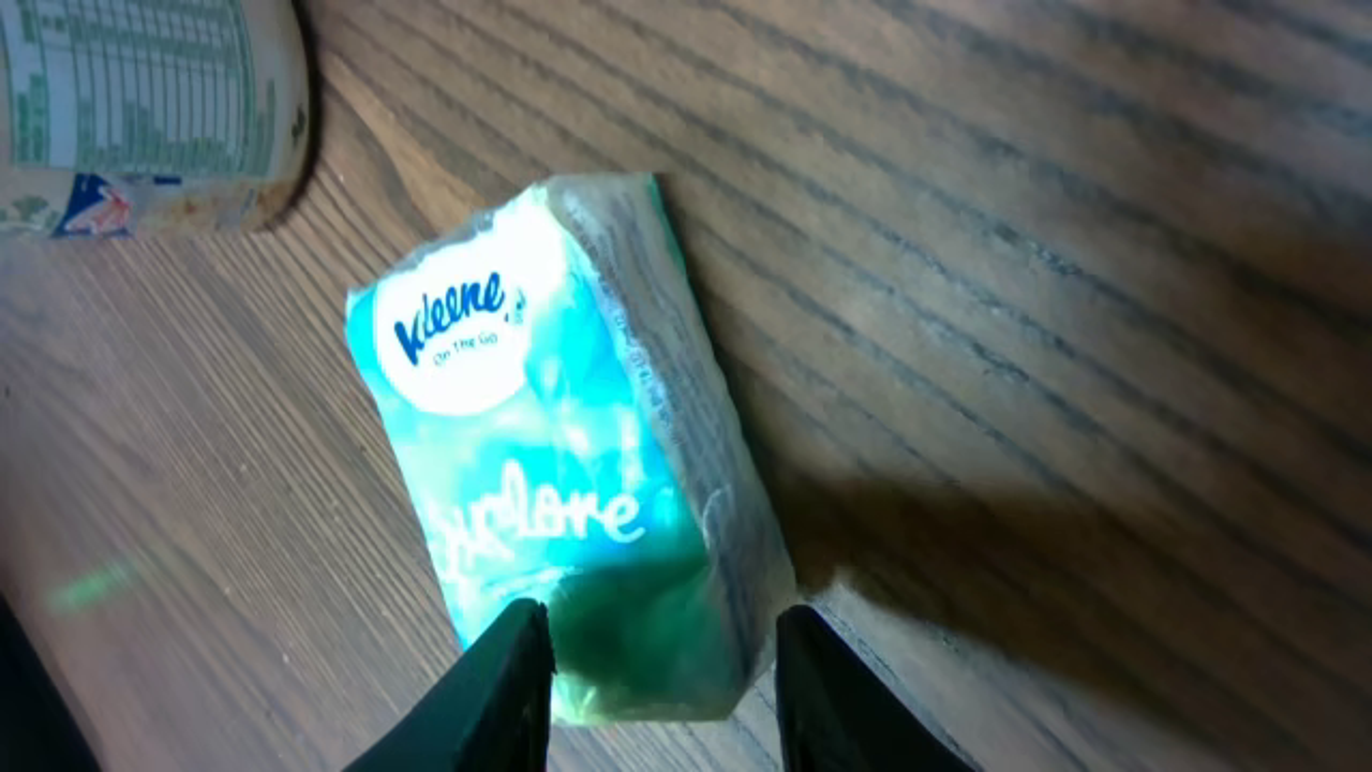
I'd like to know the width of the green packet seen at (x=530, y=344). About 4.9 cm
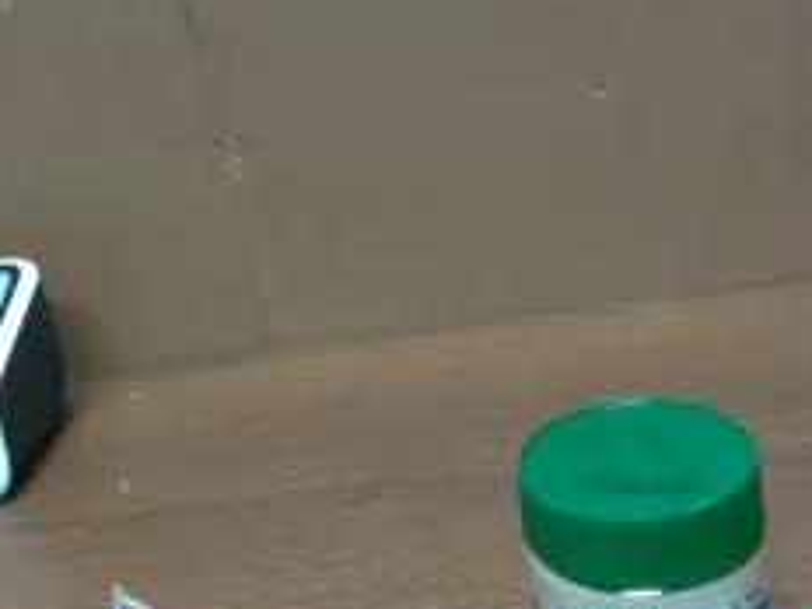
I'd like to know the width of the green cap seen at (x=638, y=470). About 6.2 cm
